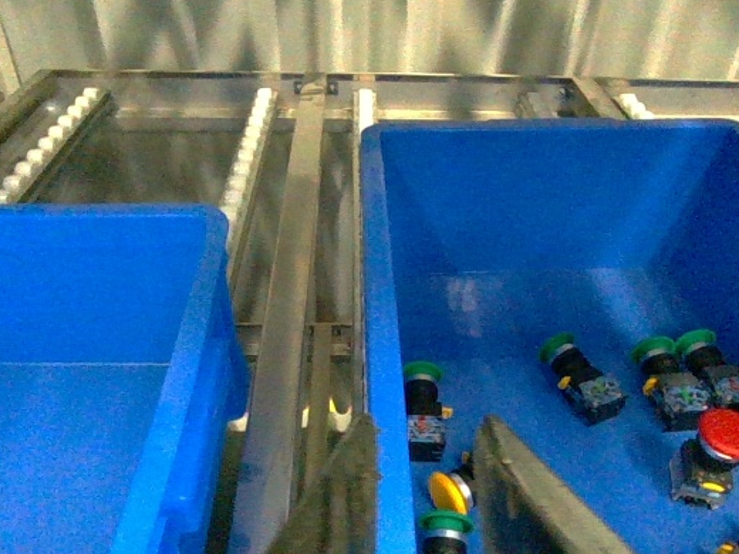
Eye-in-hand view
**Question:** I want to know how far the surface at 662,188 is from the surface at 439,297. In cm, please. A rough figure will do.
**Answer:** Best guess: 25 centimetres.

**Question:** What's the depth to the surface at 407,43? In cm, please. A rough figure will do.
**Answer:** 97 centimetres.

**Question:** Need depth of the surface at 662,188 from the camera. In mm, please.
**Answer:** I'd estimate 577 millimetres.

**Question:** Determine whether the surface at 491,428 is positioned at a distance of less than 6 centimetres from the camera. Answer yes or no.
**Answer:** No

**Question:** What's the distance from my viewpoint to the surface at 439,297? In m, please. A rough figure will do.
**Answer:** 0.61 metres from the camera.

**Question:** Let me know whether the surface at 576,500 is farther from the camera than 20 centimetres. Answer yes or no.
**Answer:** No

